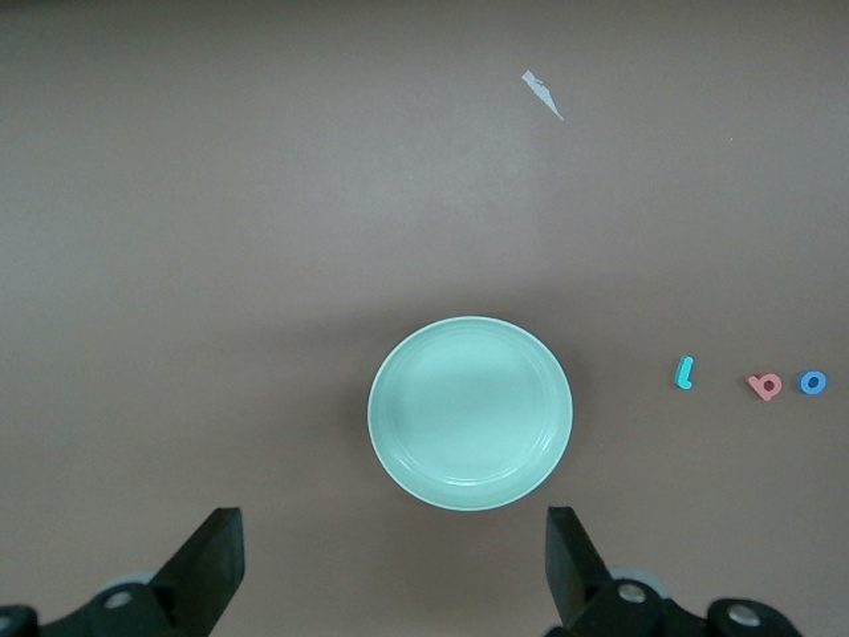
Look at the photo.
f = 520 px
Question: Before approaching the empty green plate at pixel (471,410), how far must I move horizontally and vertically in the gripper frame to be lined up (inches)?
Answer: right by 2.1 and down by 2.2

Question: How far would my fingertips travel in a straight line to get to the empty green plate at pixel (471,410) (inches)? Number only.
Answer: 14.0

